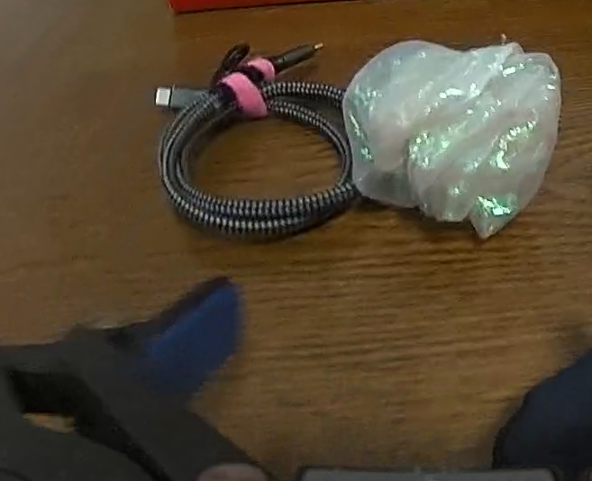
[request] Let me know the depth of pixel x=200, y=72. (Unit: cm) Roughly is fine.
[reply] In this image, the depth of pixel x=200, y=72 is roughly 33cm.
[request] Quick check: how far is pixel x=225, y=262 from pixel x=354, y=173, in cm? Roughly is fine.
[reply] The actual distance between pixel x=225, y=262 and pixel x=354, y=173 is close to 5cm.
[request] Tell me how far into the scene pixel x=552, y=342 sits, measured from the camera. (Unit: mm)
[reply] Measured from the camera, pixel x=552, y=342 is 182mm away.
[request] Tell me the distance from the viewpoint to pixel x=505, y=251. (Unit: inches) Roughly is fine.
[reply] The estimated depth of pixel x=505, y=251 from the camera is 8in.
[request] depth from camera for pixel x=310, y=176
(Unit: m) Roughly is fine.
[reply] From where the picture was taken, pixel x=310, y=176 is about 0.26m away.
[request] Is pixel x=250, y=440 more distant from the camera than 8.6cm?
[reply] yes
